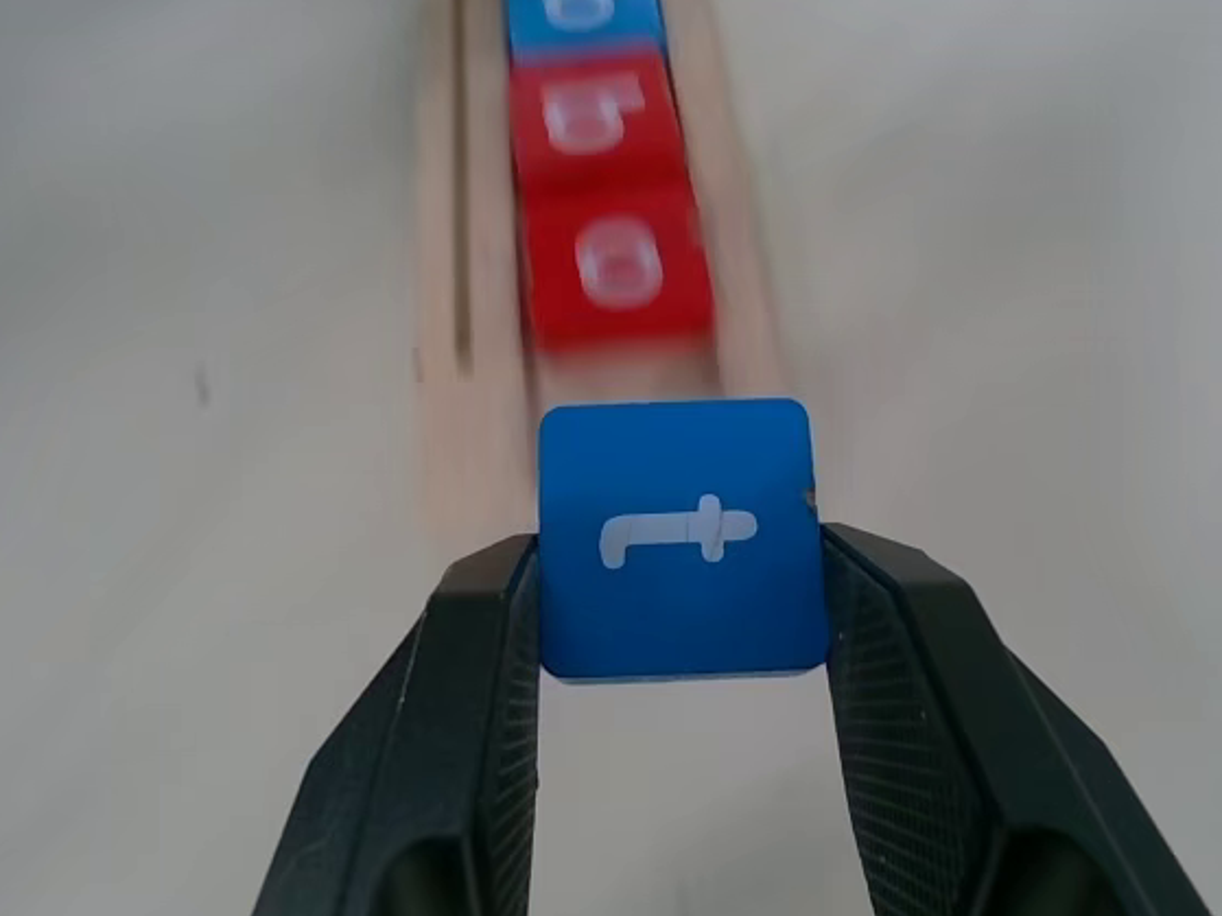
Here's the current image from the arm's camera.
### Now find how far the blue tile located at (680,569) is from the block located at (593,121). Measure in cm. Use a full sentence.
A string stretched from the block located at (593,121) to the blue tile located at (680,569) would measure 10.8 cm.

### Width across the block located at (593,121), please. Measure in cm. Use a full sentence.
The estimated width of the block located at (593,121) is 3.2 cm.

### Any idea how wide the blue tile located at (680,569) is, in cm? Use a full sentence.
Measured across, the blue tile located at (680,569) comes to 3.1 cm.

